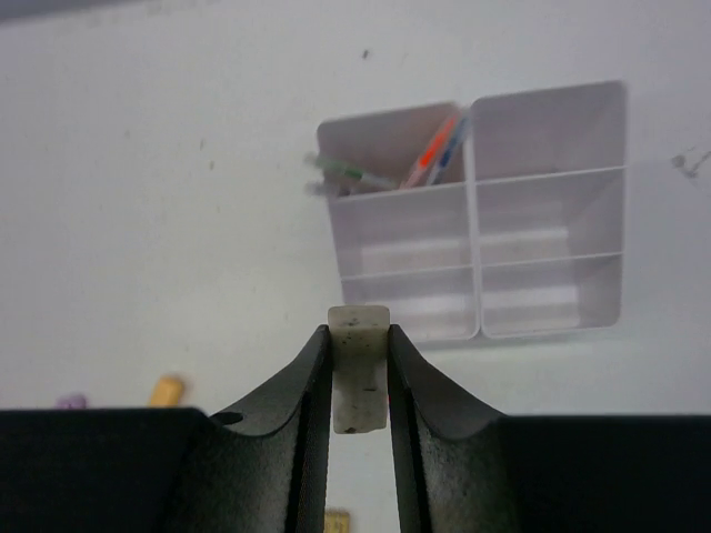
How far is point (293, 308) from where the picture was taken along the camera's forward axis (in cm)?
40.4

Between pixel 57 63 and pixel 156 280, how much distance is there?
11.49 inches

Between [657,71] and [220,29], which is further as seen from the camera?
[220,29]

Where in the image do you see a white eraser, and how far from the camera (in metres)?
[359, 391], 0.141 metres

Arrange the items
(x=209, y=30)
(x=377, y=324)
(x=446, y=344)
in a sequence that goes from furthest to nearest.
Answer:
(x=209, y=30), (x=446, y=344), (x=377, y=324)

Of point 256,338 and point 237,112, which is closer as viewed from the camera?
point 256,338

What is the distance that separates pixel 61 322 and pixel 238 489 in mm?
506

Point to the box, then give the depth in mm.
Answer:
(544, 300), 364 mm

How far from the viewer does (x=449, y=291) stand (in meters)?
0.365

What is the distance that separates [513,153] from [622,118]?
0.066m

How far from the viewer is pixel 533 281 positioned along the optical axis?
0.355 m

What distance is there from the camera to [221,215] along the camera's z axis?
430 mm

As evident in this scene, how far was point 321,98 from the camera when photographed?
43.4 cm

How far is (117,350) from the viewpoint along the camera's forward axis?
1.391ft

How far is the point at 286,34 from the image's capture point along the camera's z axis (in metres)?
0.452

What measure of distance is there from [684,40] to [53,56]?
0.654m

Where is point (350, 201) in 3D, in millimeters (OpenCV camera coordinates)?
(-9, -48, 294)

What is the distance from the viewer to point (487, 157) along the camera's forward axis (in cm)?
29.9

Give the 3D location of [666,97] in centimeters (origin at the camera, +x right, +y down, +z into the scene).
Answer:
(26.8, -15.7, 38.4)
